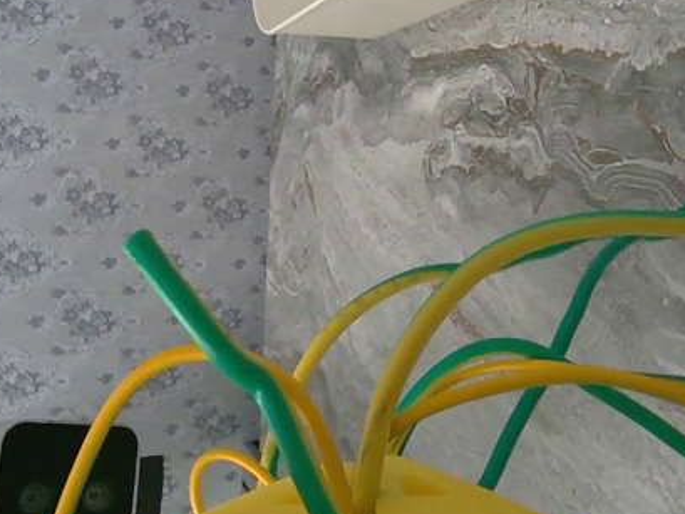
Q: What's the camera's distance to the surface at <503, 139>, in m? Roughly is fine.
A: 0.29
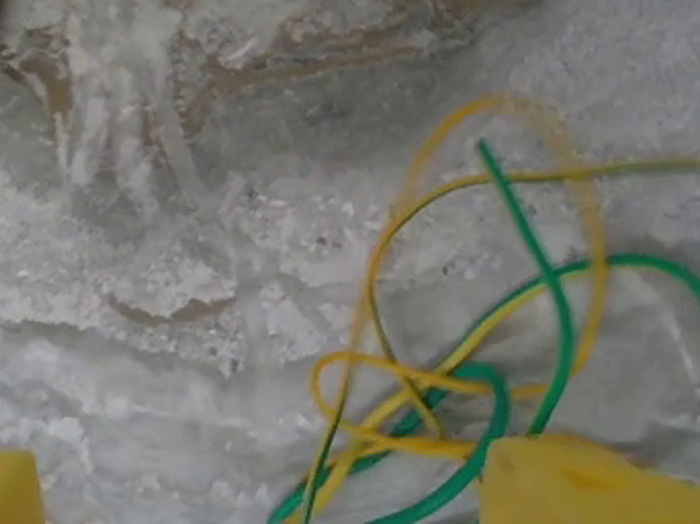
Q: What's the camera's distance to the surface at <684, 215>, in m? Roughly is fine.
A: 0.17
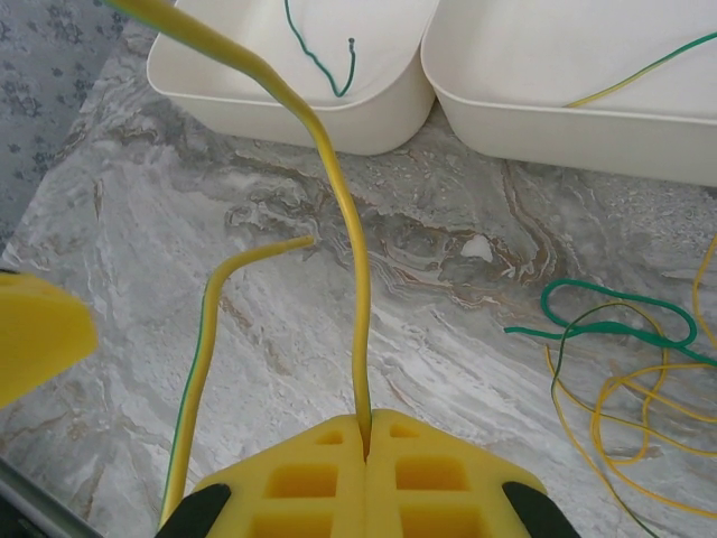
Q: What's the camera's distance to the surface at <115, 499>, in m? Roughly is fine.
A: 0.34
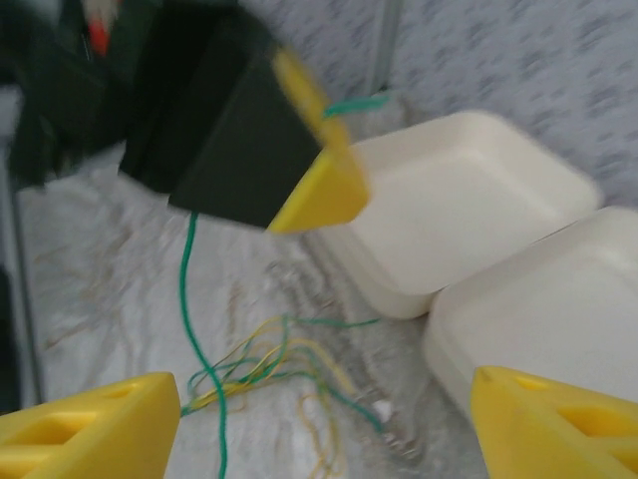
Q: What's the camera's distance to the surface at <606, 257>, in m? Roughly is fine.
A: 0.54
